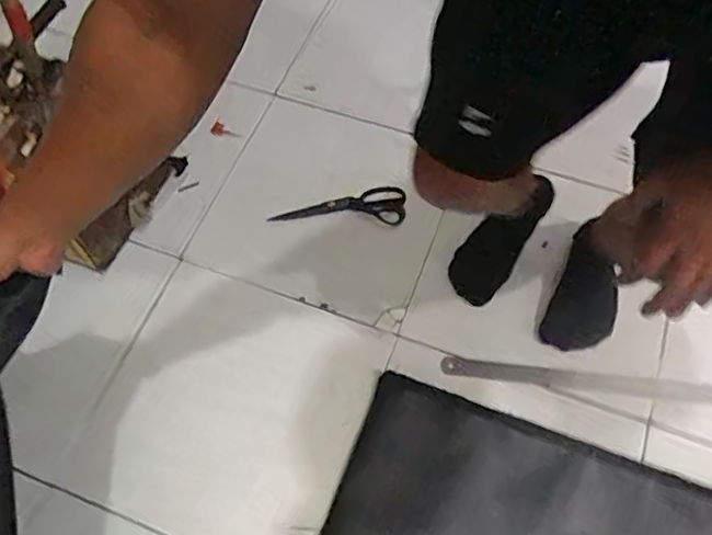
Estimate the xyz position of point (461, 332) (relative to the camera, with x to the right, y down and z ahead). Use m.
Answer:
(0.172, 0.106, 1.037)

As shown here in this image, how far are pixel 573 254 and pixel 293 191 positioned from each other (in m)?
0.502

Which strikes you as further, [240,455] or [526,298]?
[526,298]

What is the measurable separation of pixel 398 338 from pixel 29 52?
0.715 m

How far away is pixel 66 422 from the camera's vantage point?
95.0 cm

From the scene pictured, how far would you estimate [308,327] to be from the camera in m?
1.046

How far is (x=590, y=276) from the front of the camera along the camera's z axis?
41.57 inches

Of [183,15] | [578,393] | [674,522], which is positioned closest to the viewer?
[183,15]

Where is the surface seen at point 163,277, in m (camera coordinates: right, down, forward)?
(-0.330, 0.018, 1.092)

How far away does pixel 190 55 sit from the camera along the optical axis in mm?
425

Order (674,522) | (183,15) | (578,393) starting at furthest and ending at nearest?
(578,393) → (674,522) → (183,15)

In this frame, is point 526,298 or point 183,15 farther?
point 526,298

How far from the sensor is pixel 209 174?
1.178 metres

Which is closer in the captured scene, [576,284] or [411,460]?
[411,460]

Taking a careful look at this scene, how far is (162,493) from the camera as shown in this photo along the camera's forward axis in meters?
0.881

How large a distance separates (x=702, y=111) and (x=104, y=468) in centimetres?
93.0

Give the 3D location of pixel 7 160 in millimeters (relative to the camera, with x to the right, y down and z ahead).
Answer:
(-508, -156, 928)

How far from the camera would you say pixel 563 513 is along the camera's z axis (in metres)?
0.918

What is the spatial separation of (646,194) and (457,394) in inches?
19.43

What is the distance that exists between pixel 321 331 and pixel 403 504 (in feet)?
0.964

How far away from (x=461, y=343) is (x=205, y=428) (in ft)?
1.375

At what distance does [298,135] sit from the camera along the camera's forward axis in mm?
1178

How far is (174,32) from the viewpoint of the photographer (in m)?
0.412
